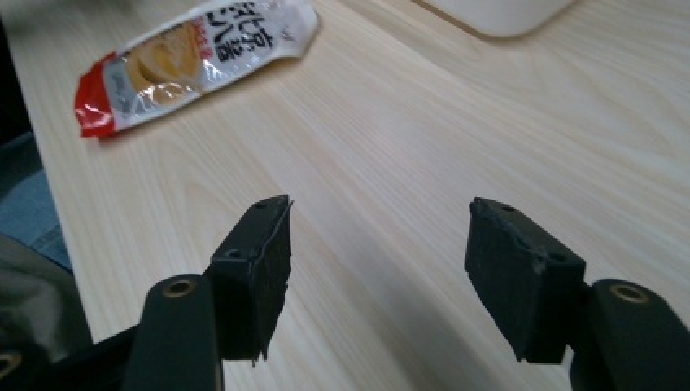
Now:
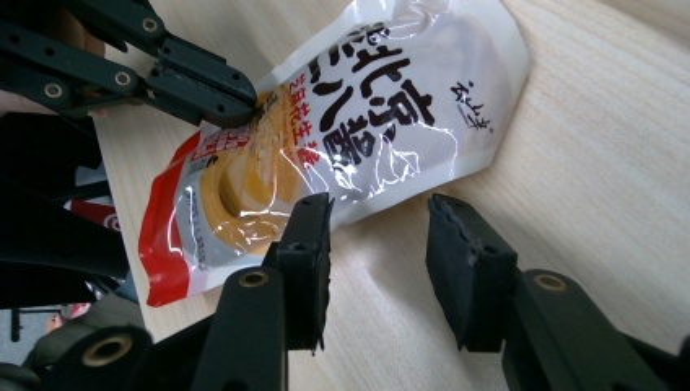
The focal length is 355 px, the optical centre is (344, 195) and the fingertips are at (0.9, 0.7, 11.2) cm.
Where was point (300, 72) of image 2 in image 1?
[199, 16]
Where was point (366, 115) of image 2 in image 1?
[240, 38]
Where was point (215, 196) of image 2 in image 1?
[137, 73]
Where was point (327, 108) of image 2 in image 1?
[219, 33]
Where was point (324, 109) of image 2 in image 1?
[216, 33]
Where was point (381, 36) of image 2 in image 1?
[251, 6]
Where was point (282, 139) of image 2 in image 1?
[189, 45]
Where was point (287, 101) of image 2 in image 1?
[191, 28]
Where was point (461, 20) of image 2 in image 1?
[291, 10]
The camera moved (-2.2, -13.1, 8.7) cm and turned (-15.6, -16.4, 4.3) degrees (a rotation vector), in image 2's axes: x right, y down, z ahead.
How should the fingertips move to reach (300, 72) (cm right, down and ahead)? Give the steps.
Match in image 1: (199, 16)
Lens distortion: small
Corrected for the turn = (199, 16) rotated by (15.6, 16.4, -4.3) degrees = (275, -95)
Disparity in y = -95 - 72 = -167 px
Pixels from centre = -95 - 195 = -290 px
Depth = (focal length · move down - pixels from centre · move ahead) / disparity = (355 · (-13.1) - (-290) · 8.7) / (-167) = (-4650.5 - (-2523)) / (-167) = -2127.5 / (-167) = 12.7 cm
Right of the camera = (x - centre x) · depth / focal length = (300 - 344) · 12.7 / 355 = -1.6 cm
Down from the camera = (y - centre y) · depth / focal length = (72 - 195) · 12.7 / 355 = -4.4 cm
From the fingertips = (right, down, depth) - fingertips = (-1.6, -4.4, 12.7) - (0.9, 0.7, 11.2) = (-2.5, -5.1, 1.5) cm
Between the fingers? no
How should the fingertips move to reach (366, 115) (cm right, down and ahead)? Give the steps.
Match in image 1: (240, 38)
Lens distortion: small
Corrected for the turn = (240, 38) rotated by (15.6, 16.4, -4.3) degrees = (320, -79)
Disparity in y = -79 - 115 = -194 px
Pixels from centre = -79 - 195 = -274 px
Depth = (focal length · move down - pixels from centre · move ahead) / disparity = (355 · (-13.1) - (-274) · 8.7) / (-194) = (-4650.5 - (-2383.8)) / (-194) = -2266.7 / (-194) = 11.7 cm
Right of the camera = (x - centre x) · depth / focal length = (366 - 344) · 11.7 / 355 = 0.7 cm
Down from the camera = (y - centre y) · depth / focal length = (115 - 195) · 11.7 / 355 = -2.6 cm
From the fingertips = (right, down, depth) - fingertips = (0.7, -2.6, 11.7) - (0.9, 0.7, 11.2) = (-0.2, -3.3, 0.5) cm
Between the fingers? no
